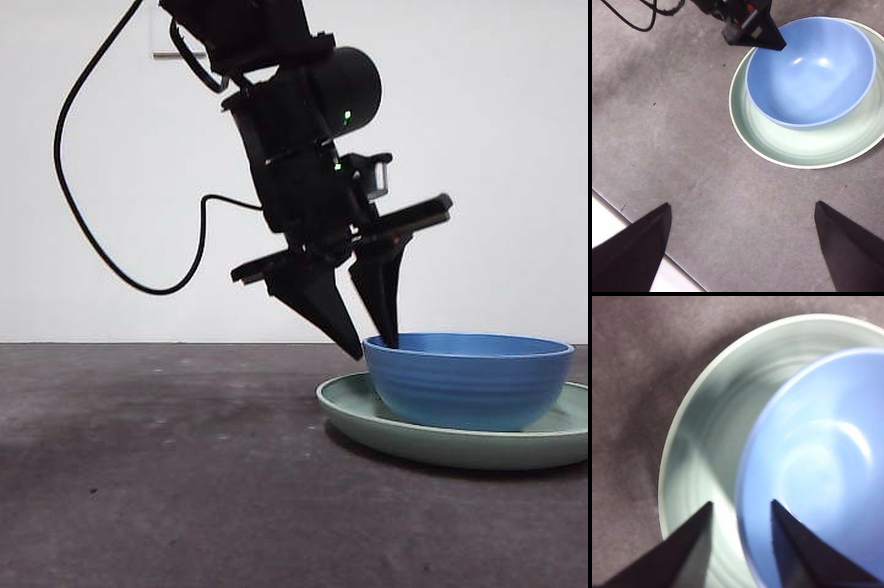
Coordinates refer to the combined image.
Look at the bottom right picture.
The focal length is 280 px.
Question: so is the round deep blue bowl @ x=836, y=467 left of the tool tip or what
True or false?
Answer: False

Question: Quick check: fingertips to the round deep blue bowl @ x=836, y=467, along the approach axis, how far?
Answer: Approx. 62mm

